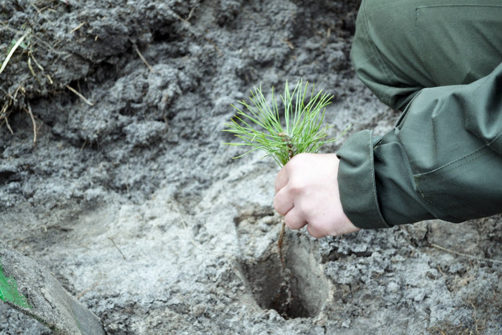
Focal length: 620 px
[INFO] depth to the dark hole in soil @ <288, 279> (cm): 72.4
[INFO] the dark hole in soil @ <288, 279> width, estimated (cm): 9.0
